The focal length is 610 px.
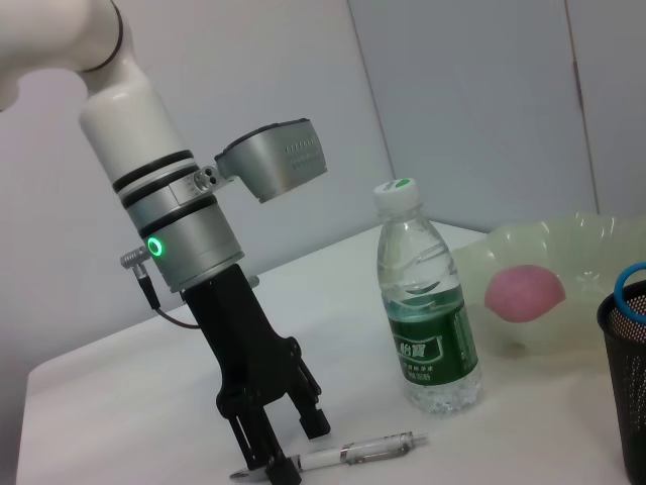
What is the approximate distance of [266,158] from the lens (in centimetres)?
40.4

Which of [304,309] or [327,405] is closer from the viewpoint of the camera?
[327,405]

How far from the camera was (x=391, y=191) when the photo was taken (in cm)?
42.6

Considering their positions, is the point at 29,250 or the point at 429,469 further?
the point at 29,250

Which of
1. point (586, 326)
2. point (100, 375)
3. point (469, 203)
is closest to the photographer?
point (586, 326)

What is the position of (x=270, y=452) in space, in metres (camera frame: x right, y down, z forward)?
(-0.040, 0.140, 0.413)

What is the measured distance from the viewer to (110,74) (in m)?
0.398

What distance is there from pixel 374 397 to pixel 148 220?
0.244 metres

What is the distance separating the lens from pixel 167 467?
0.506 meters

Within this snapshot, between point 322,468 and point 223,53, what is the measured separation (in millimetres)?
604

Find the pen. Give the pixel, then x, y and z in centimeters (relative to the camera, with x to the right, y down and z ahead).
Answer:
(358,454), at (2.1, 15.1, 44.2)

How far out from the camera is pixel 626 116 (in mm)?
566

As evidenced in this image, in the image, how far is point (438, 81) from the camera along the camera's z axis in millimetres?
790

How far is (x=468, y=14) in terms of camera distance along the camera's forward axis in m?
0.692

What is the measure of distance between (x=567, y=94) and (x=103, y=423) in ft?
1.852

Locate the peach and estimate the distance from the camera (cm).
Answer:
(522,292), 51.2 cm

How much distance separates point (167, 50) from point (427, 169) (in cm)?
39.7

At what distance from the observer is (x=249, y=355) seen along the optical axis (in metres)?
0.414

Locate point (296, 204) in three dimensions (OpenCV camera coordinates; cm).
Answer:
(-5.2, -6.0, 93.9)
